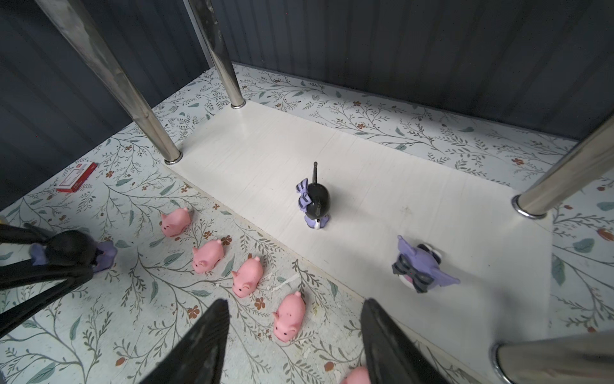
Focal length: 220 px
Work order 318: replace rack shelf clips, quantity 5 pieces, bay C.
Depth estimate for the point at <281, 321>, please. approximately 240 mm
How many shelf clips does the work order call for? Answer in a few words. 5 pieces
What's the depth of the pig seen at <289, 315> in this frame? approximately 243 mm
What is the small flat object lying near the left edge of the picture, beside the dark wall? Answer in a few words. A small red and white box-like object
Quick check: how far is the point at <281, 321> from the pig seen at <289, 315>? approximately 10 mm
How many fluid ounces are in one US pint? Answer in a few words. 16 US fluid ounces
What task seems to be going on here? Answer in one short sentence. A gripper seems to be picking up or sorting small toy figures around a white shelf.
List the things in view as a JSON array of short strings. ["pink toy pigs", "black and purple winged figures", "white shelf board", "metal poles", "floral patterned surface", "dark ridged wall", "black gripper fingers", "small red and white object"]
